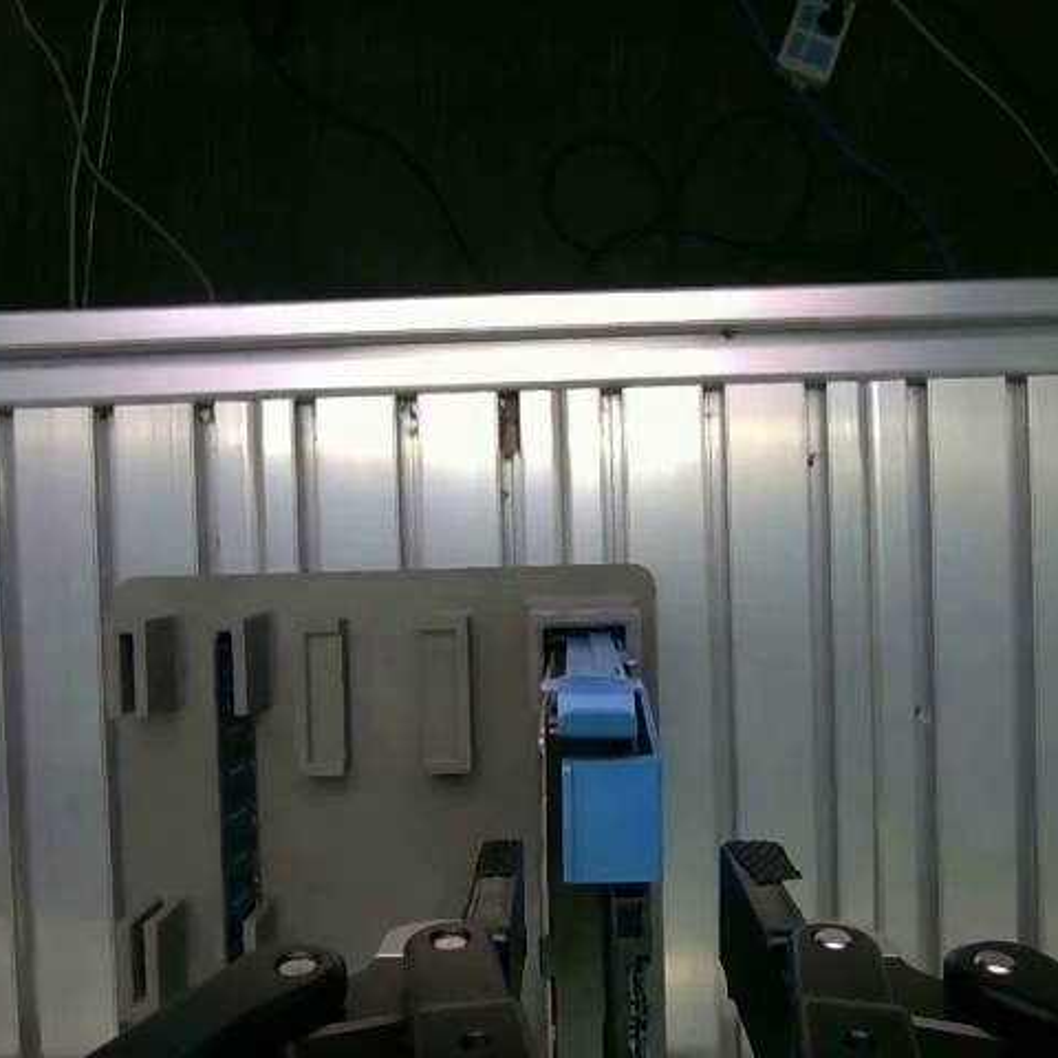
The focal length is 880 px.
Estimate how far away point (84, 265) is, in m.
1.167
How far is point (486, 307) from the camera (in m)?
0.339
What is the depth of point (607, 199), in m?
1.158
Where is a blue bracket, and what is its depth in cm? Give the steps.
Position in the image: (609, 743)
Edges: (562, 764), (660, 753)
Span in the image = √((660 − 562)² + (764 − 753)²) = 99 px
True span ≈ 2.1 cm
Distance = focal length × true span / span in the image = 880 × 2.1 / 99 = 18.7 cm
